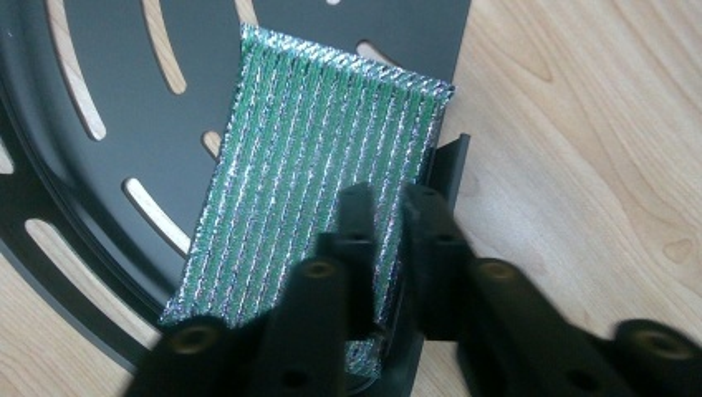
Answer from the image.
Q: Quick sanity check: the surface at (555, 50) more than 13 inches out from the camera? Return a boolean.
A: false
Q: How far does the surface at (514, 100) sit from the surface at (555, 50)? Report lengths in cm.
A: Around 3.2 centimeters, point to point.
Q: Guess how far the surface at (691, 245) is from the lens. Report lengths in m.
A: Close to 0.177 meters.
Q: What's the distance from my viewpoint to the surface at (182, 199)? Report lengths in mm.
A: About 160 millimeters from the camera.
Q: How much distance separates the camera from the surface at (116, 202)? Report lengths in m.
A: Depth: 0.158 meters.
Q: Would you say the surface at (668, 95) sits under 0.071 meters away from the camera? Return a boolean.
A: false
